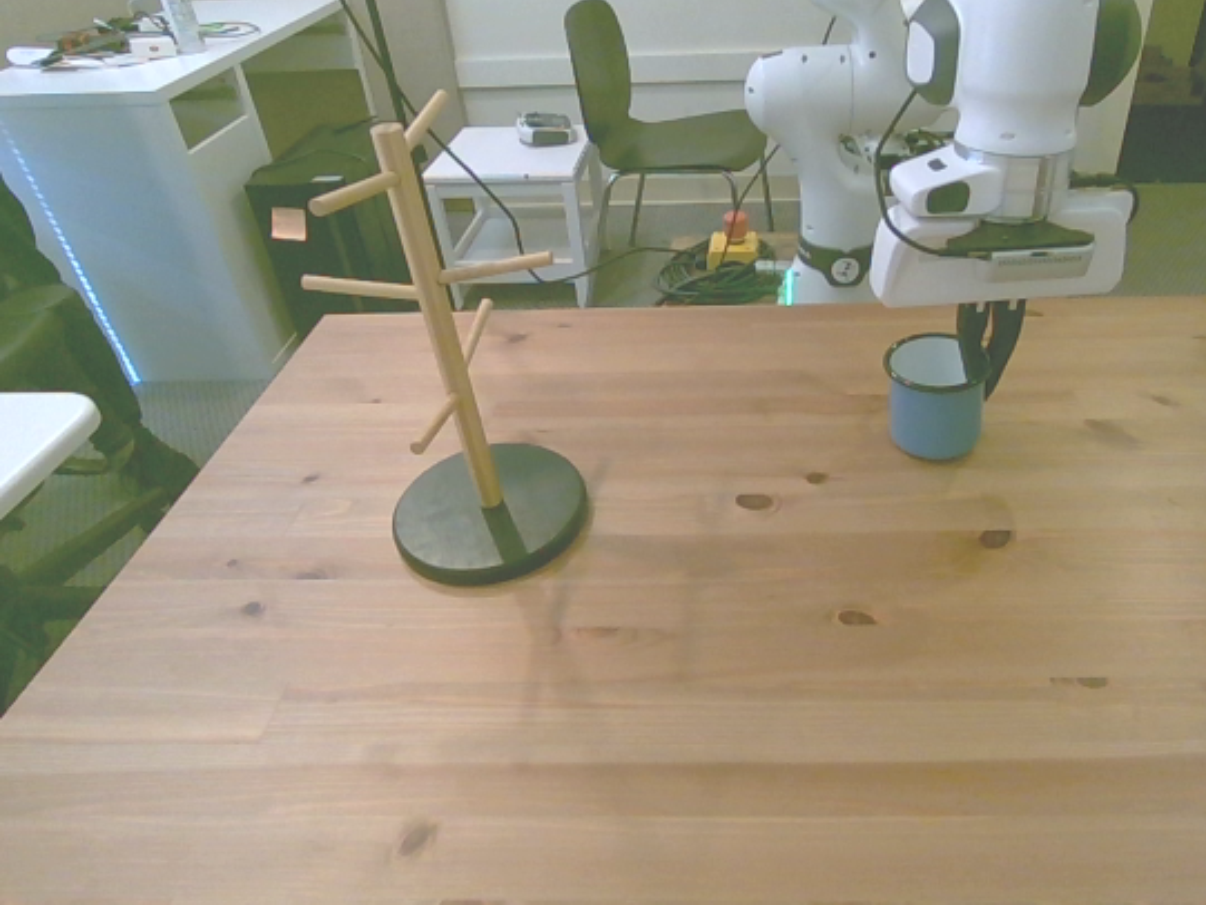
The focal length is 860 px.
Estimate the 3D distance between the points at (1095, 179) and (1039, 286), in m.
0.090
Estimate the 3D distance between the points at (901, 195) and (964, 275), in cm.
8.6
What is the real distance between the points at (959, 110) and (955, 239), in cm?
9.5
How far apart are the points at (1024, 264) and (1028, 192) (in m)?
0.074
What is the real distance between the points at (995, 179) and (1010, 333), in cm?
15.0
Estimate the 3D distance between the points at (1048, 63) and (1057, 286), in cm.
18.4
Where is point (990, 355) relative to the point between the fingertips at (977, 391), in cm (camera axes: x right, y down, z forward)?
0.2, -3.1, -2.9
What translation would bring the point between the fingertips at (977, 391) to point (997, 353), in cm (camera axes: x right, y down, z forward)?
0.7, -3.2, -3.1
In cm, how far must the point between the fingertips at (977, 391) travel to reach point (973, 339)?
6.0
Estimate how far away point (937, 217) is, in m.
0.632
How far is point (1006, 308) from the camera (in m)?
0.698
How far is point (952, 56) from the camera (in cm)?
62.9
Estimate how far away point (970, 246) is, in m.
0.664
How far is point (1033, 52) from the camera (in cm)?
57.0
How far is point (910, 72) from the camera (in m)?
0.687
